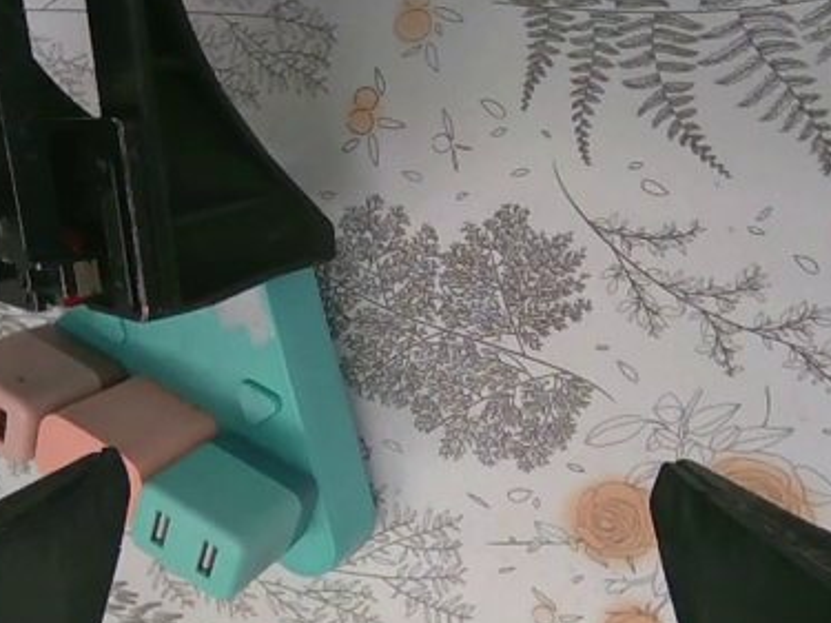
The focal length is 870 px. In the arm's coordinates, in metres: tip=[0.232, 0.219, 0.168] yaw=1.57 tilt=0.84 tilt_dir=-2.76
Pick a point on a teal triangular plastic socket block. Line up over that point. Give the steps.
Teal triangular plastic socket block: pixel (311, 417)
Going straight down, the gripper lands at: (570, 377)
Error right in the image ≈ -0.079 m
Error up in the image ≈ -0.014 m
Image right, in the arm's axes = (cos(yaw), sin(yaw)) = (cos(1.57), sin(1.57)) = (0.001, 1.000)
Image up, in the arm's axes = (-sin(yaw), cos(yaw)) = (-1.000, 0.001)
Move = error right · image right + error up · image up = -0.079 · (0.001, 1.000) + (-0.014) · (-1.000, 0.001) = (0.014, -0.079) m
Goal = tip + move = (0.232, 0.219) + (0.014, -0.079) = (0.246, 0.140) m
Distance to move = √(0.014² + (-0.079)²) = 0.080 m
Lined up before the move (within 0.02 m)? 0.080 ≥ 0.02, so no
